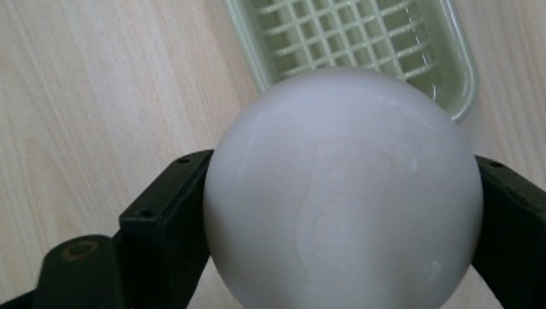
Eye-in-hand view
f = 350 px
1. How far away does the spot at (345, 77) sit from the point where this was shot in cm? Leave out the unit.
7
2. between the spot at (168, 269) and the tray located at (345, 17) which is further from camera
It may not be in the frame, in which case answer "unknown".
tray located at (345, 17)
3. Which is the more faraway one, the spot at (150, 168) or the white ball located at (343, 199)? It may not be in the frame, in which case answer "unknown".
spot at (150, 168)
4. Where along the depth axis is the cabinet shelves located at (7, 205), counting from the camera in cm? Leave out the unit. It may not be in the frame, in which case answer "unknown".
unknown
